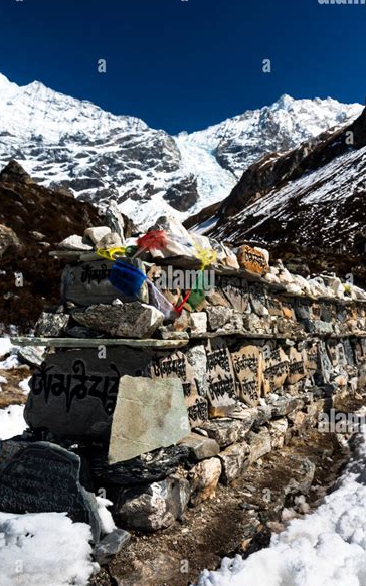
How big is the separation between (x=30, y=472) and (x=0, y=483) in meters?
0.41

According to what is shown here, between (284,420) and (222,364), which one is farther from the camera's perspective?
(284,420)

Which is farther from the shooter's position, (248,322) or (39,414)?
(248,322)

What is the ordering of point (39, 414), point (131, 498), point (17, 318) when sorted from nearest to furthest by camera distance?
1. point (131, 498)
2. point (39, 414)
3. point (17, 318)

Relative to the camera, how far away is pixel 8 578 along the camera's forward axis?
2.99m

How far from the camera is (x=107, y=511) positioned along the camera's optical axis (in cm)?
389

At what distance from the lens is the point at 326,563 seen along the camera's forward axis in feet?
10.6

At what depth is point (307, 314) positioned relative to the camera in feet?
31.0

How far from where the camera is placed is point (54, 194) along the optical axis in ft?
112

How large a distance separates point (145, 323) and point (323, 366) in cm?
662

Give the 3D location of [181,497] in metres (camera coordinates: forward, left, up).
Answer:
(4.10, 0.01, -2.03)

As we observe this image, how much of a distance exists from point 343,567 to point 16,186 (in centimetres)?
3202

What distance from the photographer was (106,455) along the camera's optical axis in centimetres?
410

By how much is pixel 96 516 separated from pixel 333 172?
272 ft

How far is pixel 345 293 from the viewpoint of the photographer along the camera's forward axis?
13.3 m

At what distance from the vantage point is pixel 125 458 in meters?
3.84

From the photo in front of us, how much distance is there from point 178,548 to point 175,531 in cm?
23

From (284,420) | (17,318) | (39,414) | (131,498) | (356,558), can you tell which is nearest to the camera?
(356,558)

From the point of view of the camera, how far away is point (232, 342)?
19.9 feet

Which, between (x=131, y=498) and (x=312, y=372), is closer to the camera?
(x=131, y=498)

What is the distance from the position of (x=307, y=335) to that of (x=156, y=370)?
5431mm

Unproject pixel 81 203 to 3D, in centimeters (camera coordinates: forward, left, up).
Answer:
(3518, 841, 743)

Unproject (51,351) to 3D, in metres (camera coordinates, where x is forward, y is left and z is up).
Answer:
(4.96, 1.56, -0.70)
